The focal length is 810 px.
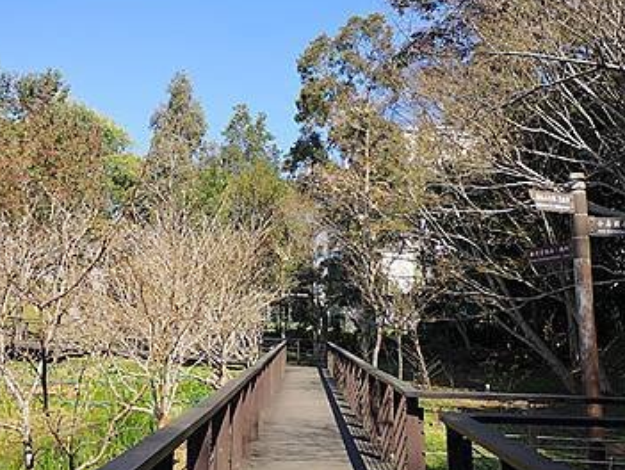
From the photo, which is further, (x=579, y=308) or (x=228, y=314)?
(x=228, y=314)

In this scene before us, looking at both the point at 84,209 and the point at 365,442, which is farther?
the point at 84,209

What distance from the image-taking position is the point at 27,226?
26.5 ft

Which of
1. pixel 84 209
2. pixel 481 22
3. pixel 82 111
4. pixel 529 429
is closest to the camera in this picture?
pixel 529 429

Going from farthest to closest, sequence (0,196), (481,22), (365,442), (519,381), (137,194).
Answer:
(137,194) → (0,196) → (519,381) → (481,22) → (365,442)

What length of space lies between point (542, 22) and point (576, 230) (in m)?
3.31

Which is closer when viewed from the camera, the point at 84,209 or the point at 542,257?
the point at 542,257

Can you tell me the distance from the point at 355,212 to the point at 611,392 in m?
6.83

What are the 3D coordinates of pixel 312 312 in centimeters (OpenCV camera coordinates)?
(-2, 277, 2922)

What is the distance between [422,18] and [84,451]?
6.61 metres

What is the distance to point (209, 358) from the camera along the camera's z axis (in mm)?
12080

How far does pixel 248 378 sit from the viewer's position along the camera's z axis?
6.18 meters

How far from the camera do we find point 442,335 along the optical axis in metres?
22.9

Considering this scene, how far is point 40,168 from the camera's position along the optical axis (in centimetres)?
2401

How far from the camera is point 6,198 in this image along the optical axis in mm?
21058

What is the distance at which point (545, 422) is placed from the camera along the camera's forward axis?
3.69 meters

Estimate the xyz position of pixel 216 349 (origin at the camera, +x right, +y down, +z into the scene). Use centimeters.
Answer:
(-147, 174, 1228)

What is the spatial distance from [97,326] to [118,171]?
2810 centimetres

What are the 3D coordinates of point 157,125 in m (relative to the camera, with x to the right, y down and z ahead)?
(-6.78, -4.80, 34.88)

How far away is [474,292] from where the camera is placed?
1514 cm

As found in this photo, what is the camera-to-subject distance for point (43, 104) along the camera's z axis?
3209 cm

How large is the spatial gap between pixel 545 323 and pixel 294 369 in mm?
7813

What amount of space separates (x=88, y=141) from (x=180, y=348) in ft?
62.7
